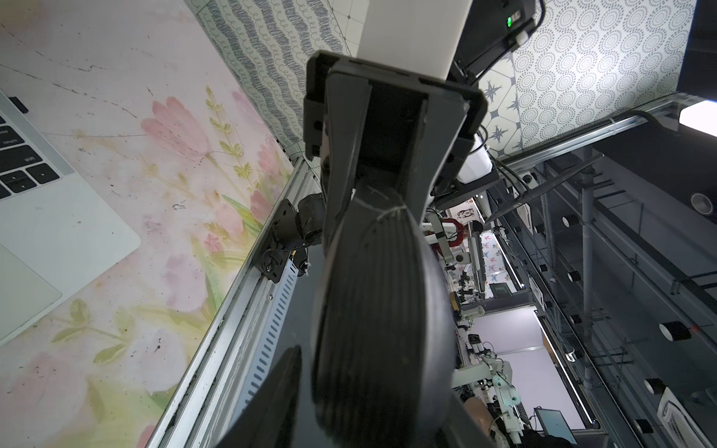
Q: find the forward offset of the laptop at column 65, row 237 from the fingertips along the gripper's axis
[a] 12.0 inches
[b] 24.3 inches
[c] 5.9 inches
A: [c]
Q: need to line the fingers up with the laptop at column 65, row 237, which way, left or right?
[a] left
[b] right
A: [a]
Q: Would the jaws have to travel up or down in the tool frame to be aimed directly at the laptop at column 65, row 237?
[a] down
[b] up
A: [a]
